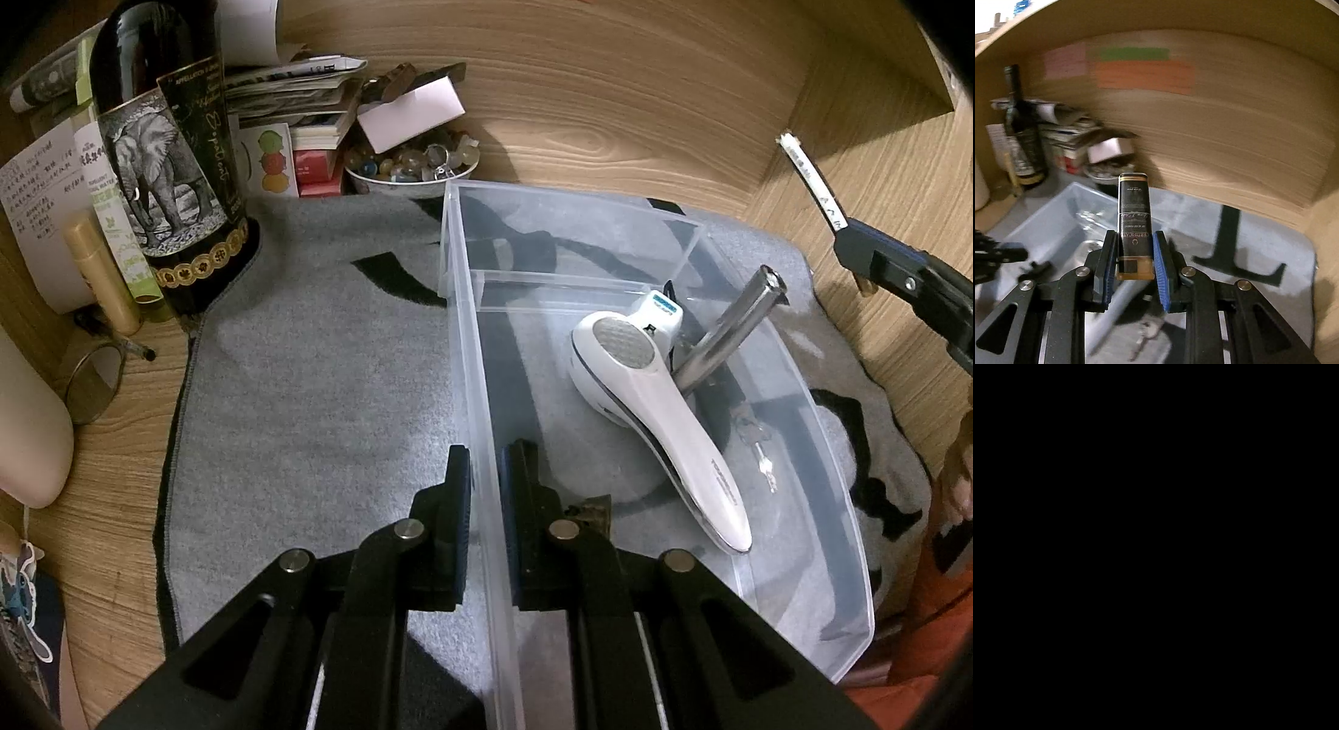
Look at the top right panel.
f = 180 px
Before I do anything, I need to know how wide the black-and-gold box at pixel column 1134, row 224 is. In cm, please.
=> ~2.2 centimeters.
